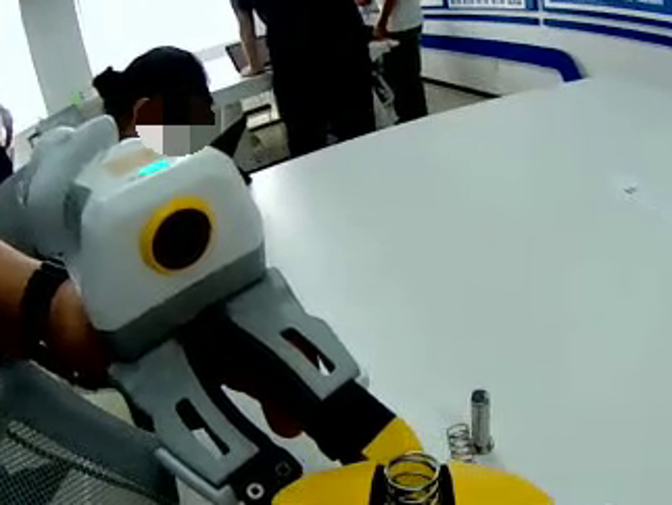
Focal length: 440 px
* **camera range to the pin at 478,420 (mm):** 241
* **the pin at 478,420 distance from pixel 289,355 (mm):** 143
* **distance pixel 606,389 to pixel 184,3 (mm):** 4345
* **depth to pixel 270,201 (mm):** 675
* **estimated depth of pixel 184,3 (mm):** 3476
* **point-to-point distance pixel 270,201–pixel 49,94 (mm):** 3874
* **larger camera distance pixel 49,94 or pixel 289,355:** pixel 49,94
